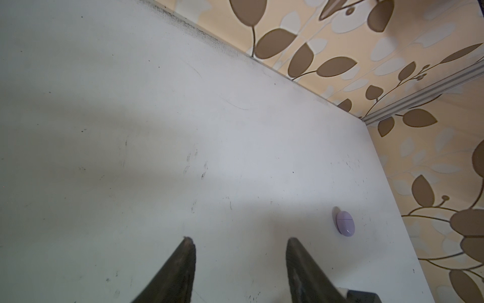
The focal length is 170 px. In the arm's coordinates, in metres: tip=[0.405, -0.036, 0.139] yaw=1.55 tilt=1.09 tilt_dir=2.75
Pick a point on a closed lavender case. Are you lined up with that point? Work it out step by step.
Closed lavender case: at (344, 223)
Spot straight below the gripper: (175, 250)
Offset right in the picture ~ 0.343 m
Offset up in the picture ~ 0.044 m
Picture right, in the arm's axes = (cos(yaw), sin(yaw)) = (cos(1.55), sin(1.55)) = (0.021, 1.000)
Picture up, in the arm's axes = (-sin(yaw), cos(yaw)) = (-1.000, 0.021)
Move = offset right * picture right + offset up * picture up = 0.343 * (0.021, 1.000) + 0.044 * (-1.000, 0.021) = (-0.037, 0.344) m
New position = tip + move = (0.405, -0.036) + (-0.037, 0.344) = (0.368, 0.308) m
Length of the move = sqrt((-0.037)**2 + 0.344**2) = 0.346 m
Lined up (within 0.02 m)? 0.346 >= 0.02, so no
